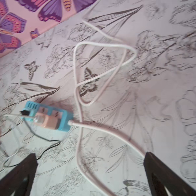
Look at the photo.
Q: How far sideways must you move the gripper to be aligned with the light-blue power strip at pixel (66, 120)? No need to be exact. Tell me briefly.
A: Probably 6 centimetres to the left.
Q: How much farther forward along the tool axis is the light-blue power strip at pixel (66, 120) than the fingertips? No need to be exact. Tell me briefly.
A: Roughly 16 centimetres ahead of the tips.
